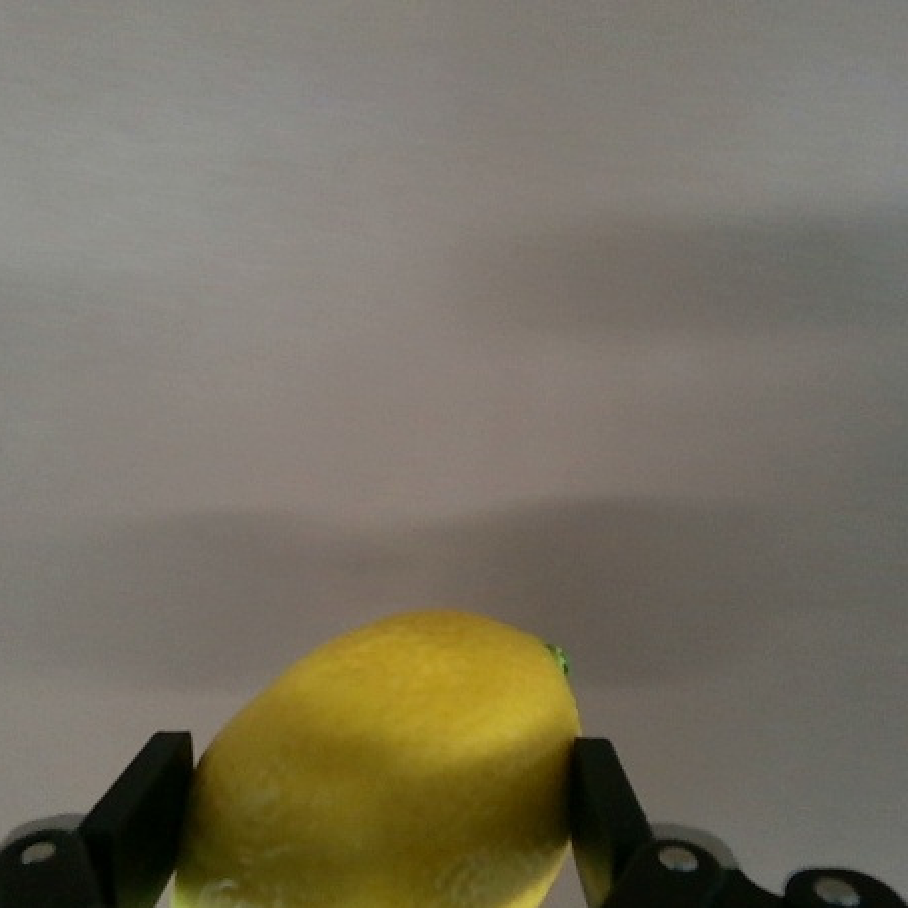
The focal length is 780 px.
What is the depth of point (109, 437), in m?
0.260
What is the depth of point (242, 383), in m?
0.251
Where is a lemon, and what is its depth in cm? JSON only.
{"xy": [377, 806], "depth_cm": 12.5}
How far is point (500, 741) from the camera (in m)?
0.135
